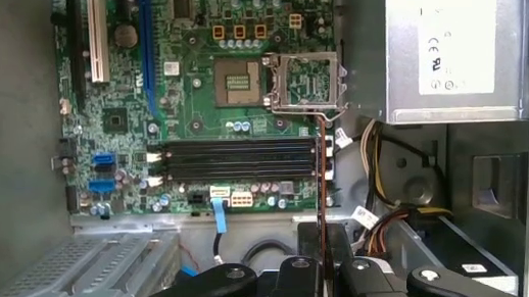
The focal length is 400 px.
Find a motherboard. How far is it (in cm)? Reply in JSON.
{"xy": [197, 64], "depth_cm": 35.7}
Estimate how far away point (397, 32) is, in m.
0.22
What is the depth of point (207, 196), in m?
0.37
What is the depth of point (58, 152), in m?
0.35
